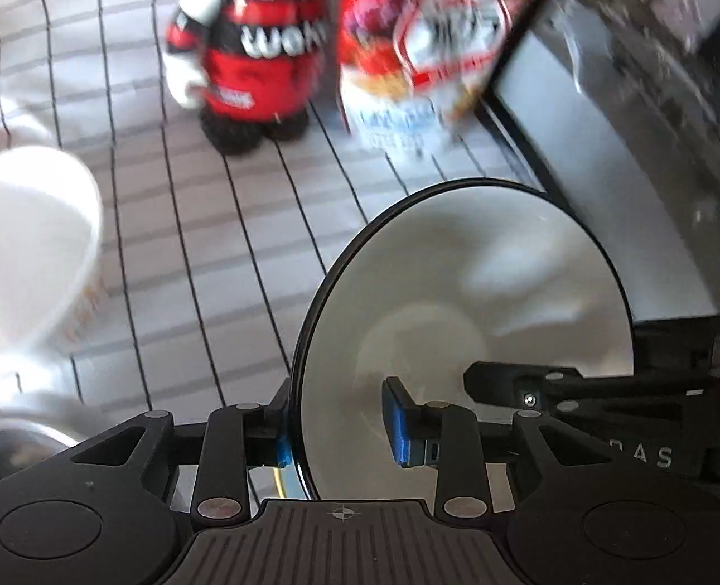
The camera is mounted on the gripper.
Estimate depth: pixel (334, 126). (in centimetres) 37.0 cm
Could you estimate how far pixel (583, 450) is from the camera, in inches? 3.0 in
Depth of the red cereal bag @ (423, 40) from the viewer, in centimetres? 25.7 cm
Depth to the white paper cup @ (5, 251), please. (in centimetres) 22.7 cm
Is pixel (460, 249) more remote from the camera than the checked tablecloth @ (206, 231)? No
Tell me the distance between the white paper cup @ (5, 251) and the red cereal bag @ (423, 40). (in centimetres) 34.7 cm
